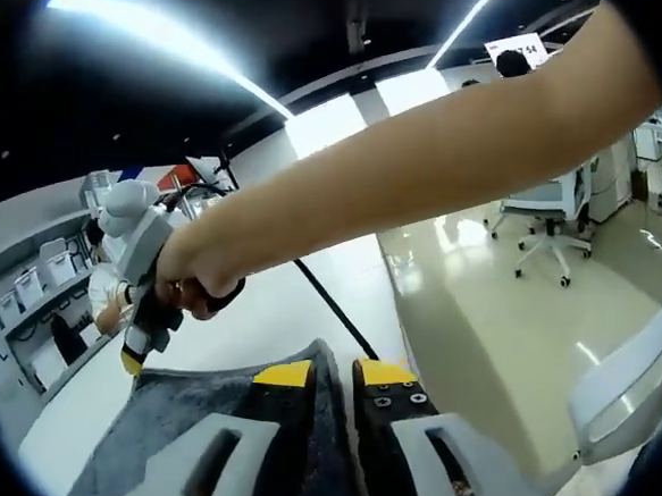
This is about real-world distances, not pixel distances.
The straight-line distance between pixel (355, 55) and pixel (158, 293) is 489.4 centimetres.
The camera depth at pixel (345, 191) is 11.1 centimetres.
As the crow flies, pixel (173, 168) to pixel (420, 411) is 489.8 centimetres.
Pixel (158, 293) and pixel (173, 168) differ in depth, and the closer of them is pixel (158, 293).
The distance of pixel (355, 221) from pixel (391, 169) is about 3.2 centimetres.
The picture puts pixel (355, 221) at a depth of 12.0 centimetres.
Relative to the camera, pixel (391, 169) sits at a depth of 10.3 centimetres.
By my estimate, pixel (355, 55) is 338.6 centimetres from the camera.
